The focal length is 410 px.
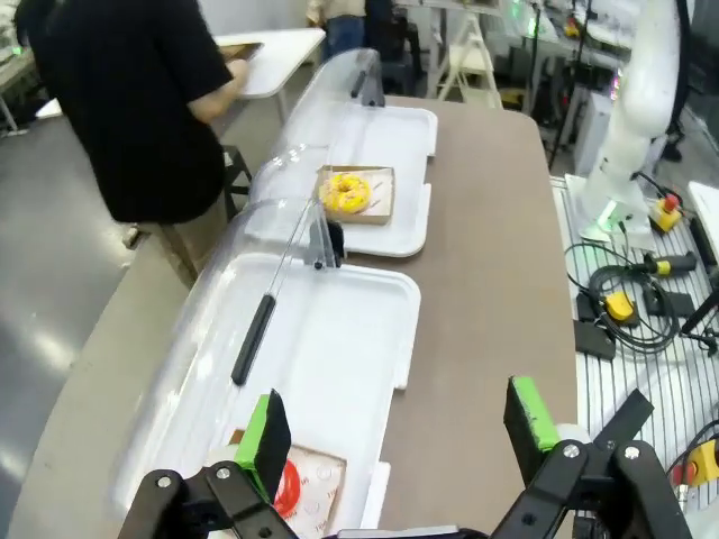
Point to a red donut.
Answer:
(287, 489)

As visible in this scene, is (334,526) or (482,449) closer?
(334,526)

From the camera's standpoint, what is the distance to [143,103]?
2.001 feet

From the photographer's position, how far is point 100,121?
61.8cm

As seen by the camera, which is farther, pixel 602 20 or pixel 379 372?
pixel 602 20

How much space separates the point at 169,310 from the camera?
166.6 centimetres

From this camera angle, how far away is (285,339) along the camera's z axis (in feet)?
1.844

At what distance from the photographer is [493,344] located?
0.556 metres

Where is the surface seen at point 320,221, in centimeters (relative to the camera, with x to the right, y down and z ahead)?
(-5.1, -7.3, 55.2)

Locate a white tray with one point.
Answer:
(338, 359)

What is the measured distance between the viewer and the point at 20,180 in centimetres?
252.4

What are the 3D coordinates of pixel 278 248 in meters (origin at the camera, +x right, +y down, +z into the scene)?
(-0.086, -0.028, 0.431)

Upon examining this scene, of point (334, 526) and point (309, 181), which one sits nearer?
point (334, 526)

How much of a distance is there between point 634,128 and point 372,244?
60.2 cm

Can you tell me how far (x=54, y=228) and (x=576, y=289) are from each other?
278.3 centimetres

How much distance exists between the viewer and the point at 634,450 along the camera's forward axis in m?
0.080

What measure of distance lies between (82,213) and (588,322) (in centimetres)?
268.3

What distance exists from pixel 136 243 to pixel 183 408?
197.8 cm

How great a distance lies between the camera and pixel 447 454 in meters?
0.464
